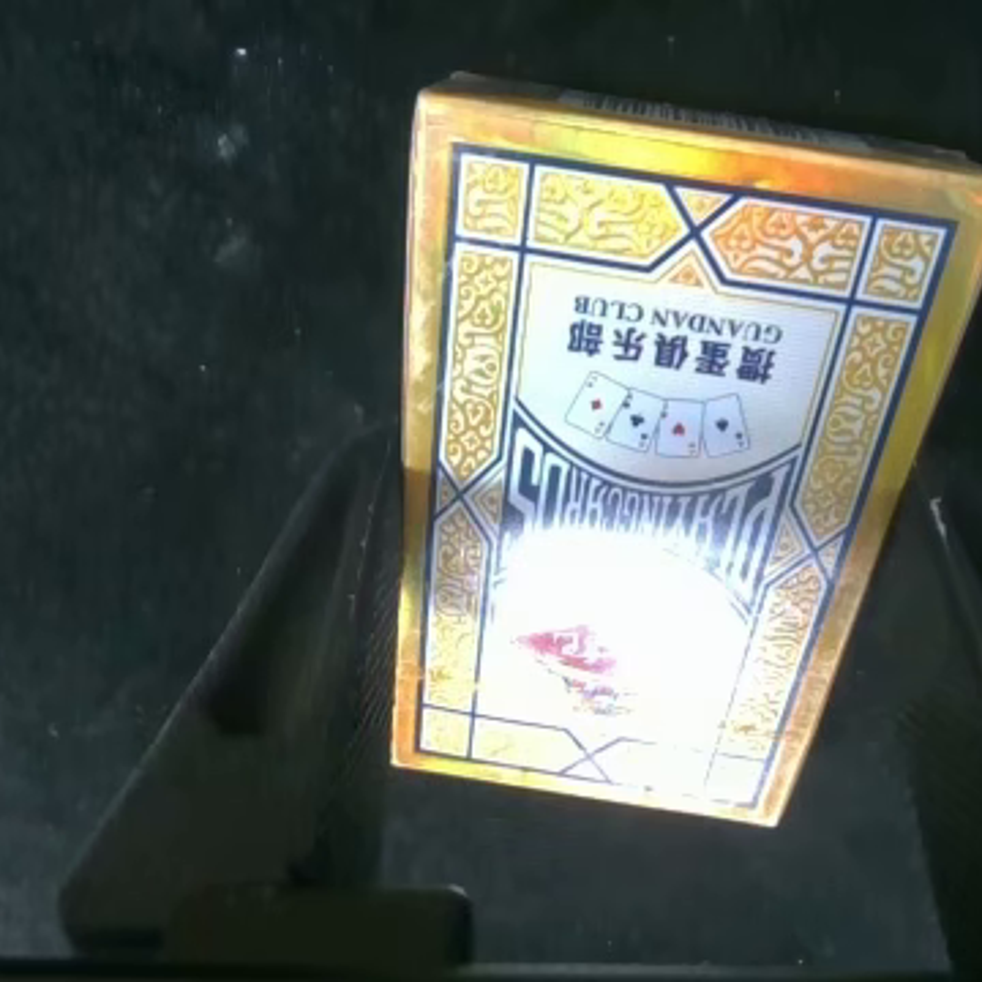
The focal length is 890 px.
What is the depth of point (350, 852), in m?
0.091
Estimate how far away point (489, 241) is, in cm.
10.1
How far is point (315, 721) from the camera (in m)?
0.086
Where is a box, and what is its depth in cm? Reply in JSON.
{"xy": [696, 274], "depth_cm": 10.0}
